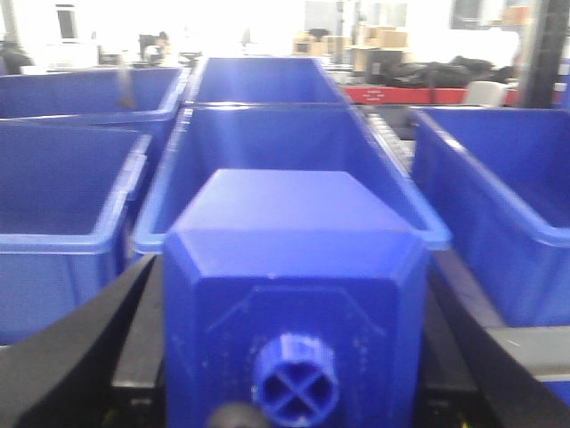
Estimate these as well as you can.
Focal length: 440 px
> Can the camera see the long bin right now?
yes
> closer one? pixel x=482, y=254 / pixel x=443, y=292
pixel x=443, y=292
